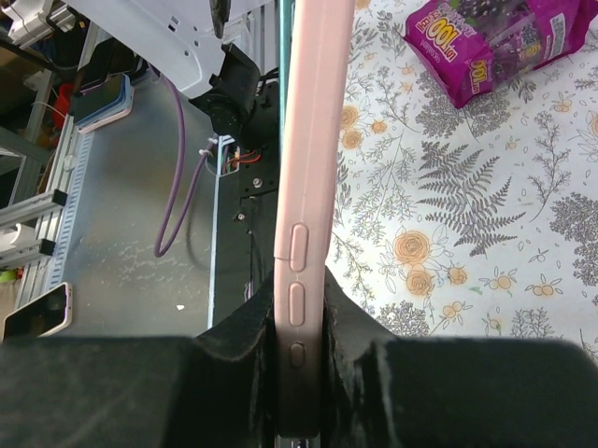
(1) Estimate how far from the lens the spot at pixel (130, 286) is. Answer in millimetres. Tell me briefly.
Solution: The depth of the spot at pixel (130, 286) is 575 mm.
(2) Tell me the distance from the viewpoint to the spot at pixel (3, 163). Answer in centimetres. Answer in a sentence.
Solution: From the lens, the spot at pixel (3, 163) is about 209.8 cm away.
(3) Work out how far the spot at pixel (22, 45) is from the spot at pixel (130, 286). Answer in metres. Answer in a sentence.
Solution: The vector from the spot at pixel (22, 45) to the spot at pixel (130, 286) has a length of 1.075 m.
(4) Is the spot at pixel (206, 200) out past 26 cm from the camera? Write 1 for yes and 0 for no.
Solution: 1
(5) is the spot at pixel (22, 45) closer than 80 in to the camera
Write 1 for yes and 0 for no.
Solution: 1
